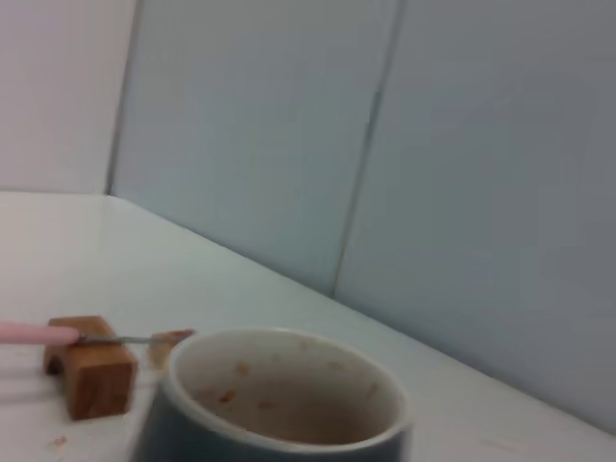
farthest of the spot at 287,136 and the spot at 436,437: spot at 287,136
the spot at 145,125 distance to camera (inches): 29.3
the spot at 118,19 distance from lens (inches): 28.5
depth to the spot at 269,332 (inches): 9.0
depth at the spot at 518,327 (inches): 19.0
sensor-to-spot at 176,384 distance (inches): 6.7
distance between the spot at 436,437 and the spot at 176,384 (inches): 9.3
